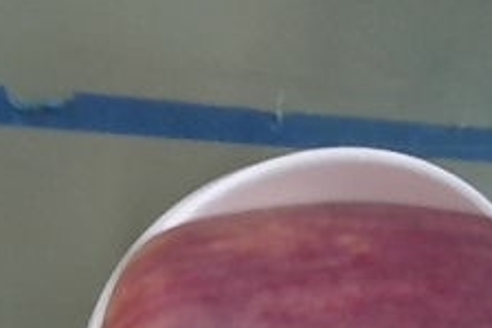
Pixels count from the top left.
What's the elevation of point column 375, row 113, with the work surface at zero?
around 0 mm
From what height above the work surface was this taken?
around 264 mm
